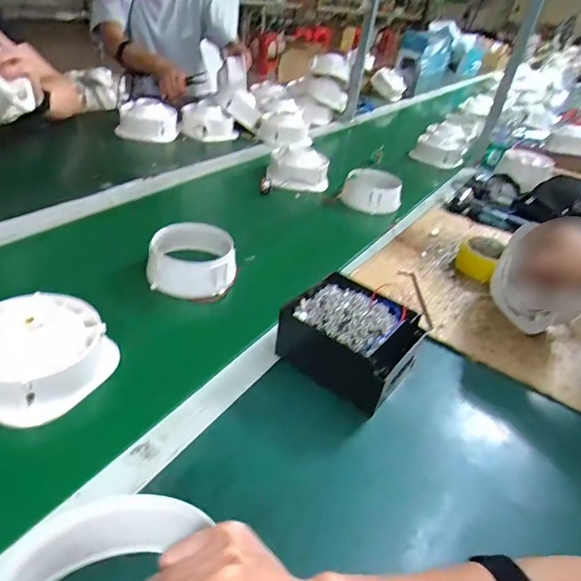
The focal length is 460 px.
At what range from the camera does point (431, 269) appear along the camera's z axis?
0.793 metres

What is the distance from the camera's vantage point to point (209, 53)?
180.5 centimetres

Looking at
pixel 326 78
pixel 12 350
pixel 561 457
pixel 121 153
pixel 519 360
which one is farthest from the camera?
pixel 326 78

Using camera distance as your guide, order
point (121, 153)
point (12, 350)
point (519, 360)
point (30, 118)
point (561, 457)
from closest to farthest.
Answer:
point (12, 350) < point (561, 457) < point (519, 360) < point (30, 118) < point (121, 153)

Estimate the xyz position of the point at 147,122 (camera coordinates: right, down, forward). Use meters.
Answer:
(-0.337, -0.396, 1.083)

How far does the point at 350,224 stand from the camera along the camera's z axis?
3.295 ft

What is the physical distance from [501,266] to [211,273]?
0.460 meters

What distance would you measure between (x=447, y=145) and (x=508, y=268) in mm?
759

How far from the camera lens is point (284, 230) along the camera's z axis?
100.6cm

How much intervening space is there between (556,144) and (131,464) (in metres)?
1.663

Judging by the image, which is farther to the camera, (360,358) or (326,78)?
(326,78)

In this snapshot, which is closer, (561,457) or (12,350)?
(12,350)

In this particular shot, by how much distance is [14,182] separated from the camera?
3.113ft

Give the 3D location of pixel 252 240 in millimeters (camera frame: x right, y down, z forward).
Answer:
(-84, -109, 1003)

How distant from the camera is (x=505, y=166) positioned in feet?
4.116

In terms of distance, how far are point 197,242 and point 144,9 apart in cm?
136.8

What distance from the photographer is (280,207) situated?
1.001 meters

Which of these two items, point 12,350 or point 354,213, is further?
point 354,213

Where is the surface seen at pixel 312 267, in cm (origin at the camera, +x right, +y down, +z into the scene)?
(4.9, -5.0, 101.5)

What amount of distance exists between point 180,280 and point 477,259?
492 millimetres

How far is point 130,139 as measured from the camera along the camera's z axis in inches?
42.96

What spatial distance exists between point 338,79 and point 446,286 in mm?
1007

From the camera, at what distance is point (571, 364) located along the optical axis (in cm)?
62.6
